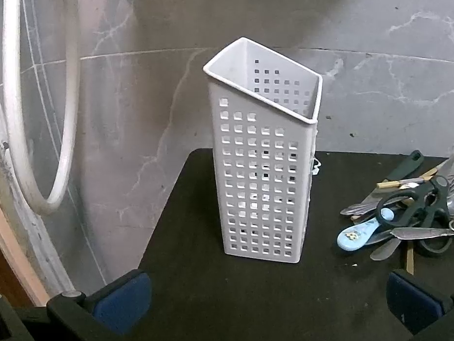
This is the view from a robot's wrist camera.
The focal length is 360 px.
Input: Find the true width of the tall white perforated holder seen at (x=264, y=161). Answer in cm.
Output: I'd say 7.2 centimeters.
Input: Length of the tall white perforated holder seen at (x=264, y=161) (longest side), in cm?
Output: Roughly 19.5 centimeters at its longest.
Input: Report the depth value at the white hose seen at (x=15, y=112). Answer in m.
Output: Around 0.270 meters.
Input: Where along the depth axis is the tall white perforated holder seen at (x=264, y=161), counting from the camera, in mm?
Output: Its depth is about 260 millimeters.
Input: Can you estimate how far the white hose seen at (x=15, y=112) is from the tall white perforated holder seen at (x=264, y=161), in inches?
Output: Just about 9.1 inches.
